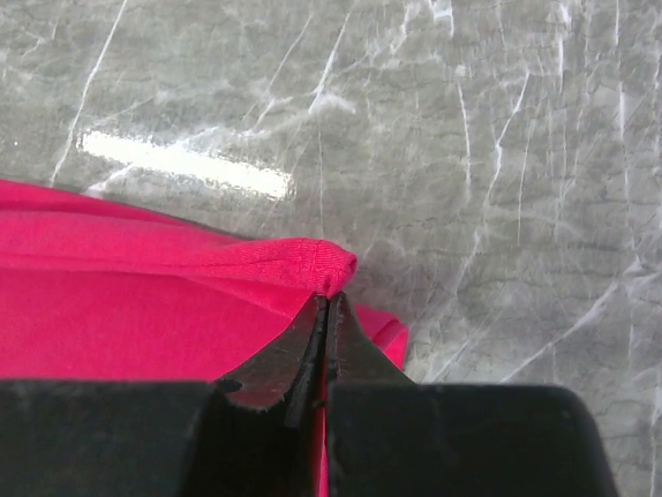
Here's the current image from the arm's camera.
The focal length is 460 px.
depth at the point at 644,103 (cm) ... 21
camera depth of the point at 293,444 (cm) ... 6
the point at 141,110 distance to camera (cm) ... 25
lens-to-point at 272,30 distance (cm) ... 23
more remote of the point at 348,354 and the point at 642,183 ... point at 642,183
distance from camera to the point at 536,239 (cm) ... 22
